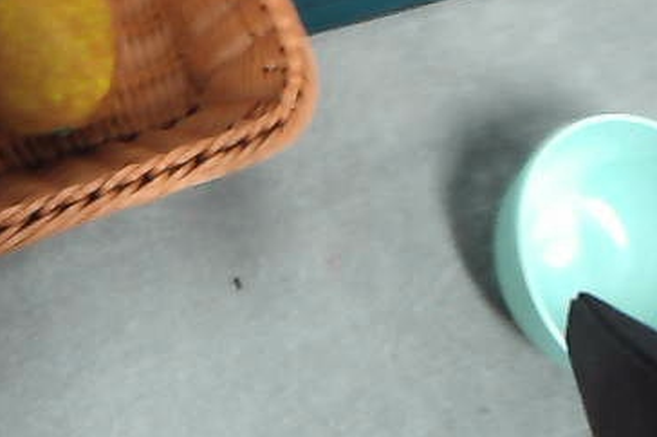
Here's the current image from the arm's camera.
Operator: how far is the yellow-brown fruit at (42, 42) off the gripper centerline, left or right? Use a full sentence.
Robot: For the fingers to line up with the yellow-brown fruit at (42, 42), the hand should shift 3.3 in left.
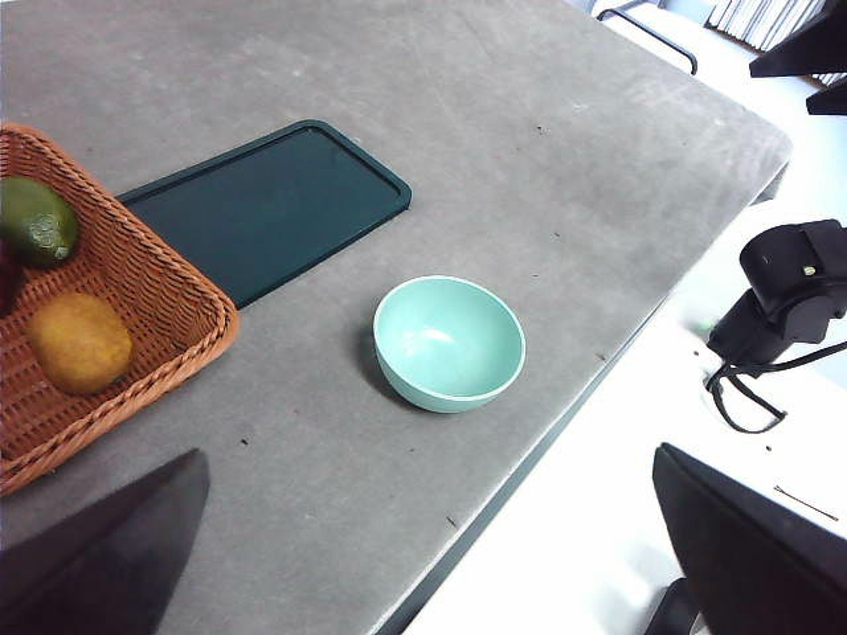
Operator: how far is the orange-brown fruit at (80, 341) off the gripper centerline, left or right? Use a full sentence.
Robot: For the fingers to line up with the orange-brown fruit at (80, 341), the hand should shift 9.1 in left.
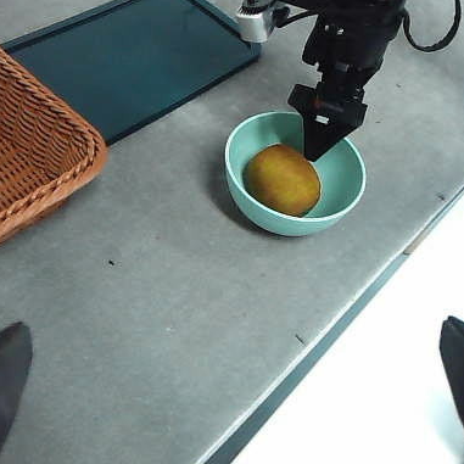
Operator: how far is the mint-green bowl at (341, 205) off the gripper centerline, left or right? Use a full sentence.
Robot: For the fingers to line up with the mint-green bowl at (341, 205), the hand should shift 3.4 in right.
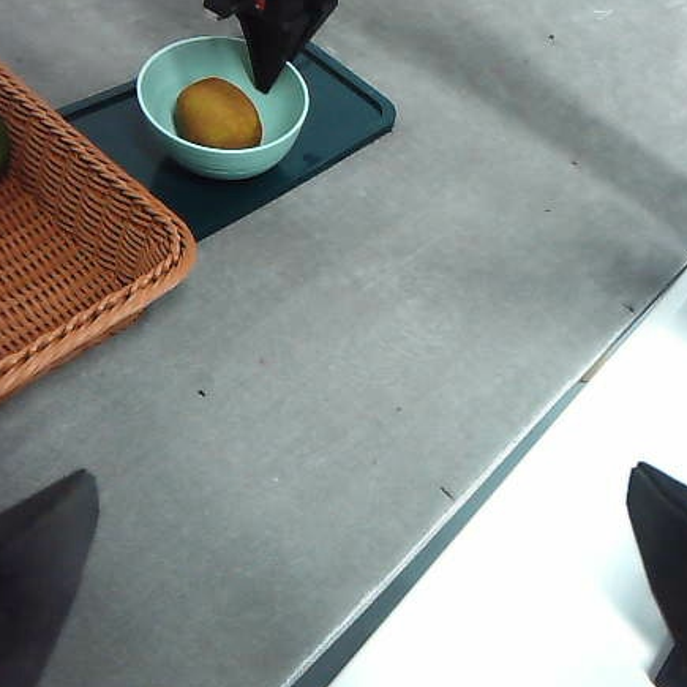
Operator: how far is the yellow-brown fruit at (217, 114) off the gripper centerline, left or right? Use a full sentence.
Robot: For the fingers to line up with the yellow-brown fruit at (217, 114), the hand should shift 4.2 in left.
